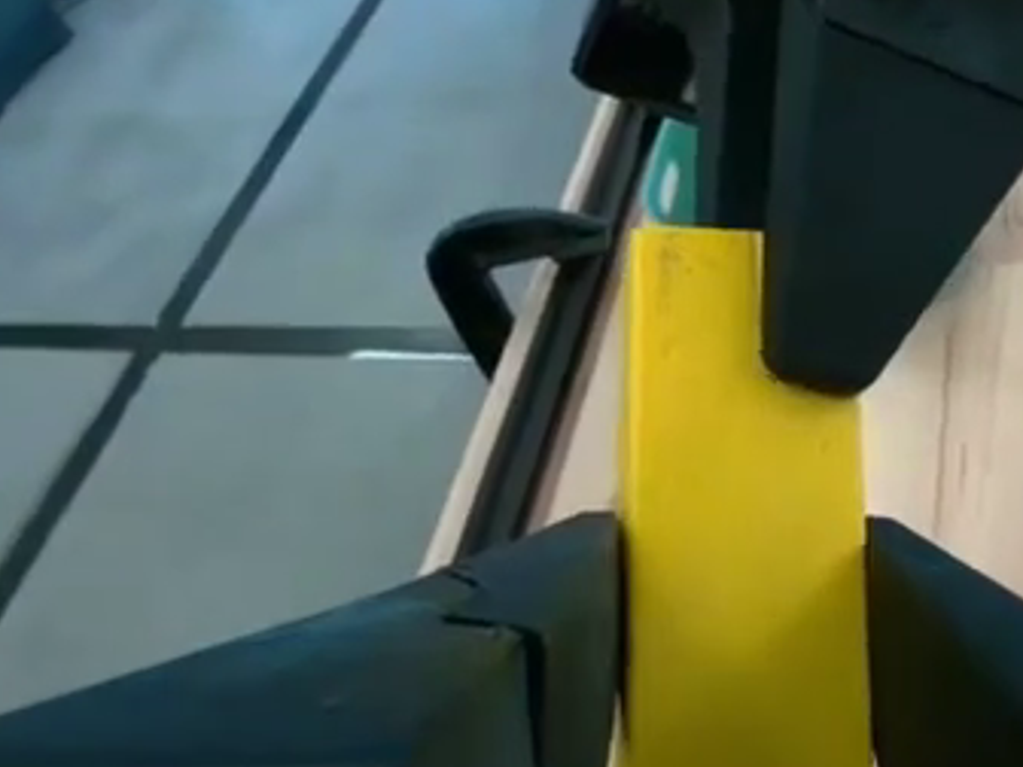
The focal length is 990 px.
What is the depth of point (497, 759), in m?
0.053
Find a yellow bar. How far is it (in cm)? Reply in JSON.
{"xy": [747, 762], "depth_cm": 9.4}
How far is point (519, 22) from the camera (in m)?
2.484
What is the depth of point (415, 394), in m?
1.746
